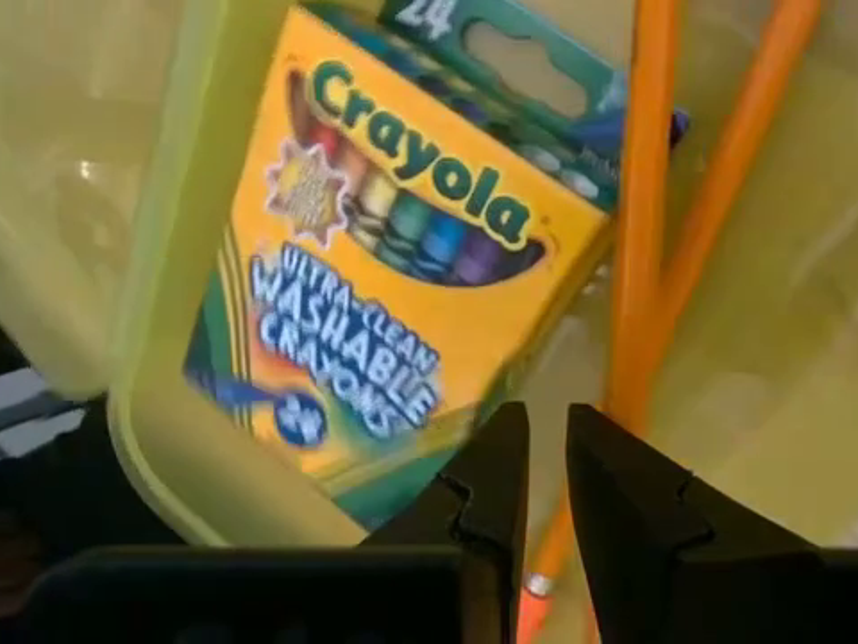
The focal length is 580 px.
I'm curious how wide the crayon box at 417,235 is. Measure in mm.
Just about 72 mm.
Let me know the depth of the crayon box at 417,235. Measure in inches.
About 4.4 in.
